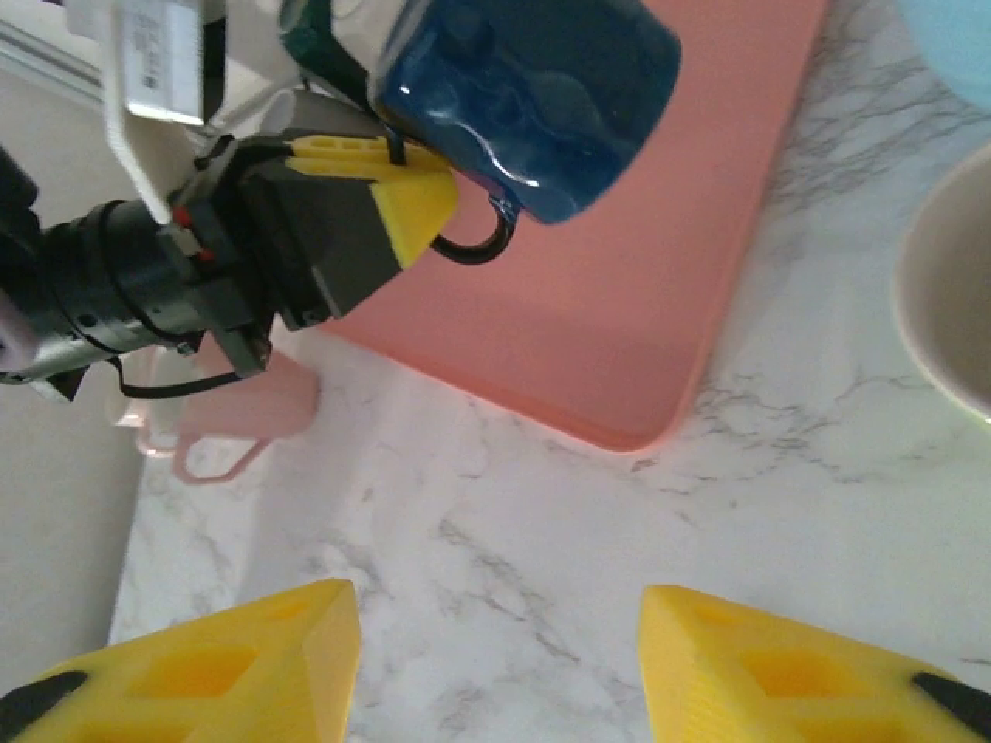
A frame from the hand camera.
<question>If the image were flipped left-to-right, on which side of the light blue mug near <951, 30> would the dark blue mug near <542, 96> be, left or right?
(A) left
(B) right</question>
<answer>B</answer>
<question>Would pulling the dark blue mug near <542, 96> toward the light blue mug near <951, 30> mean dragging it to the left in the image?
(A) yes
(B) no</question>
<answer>B</answer>
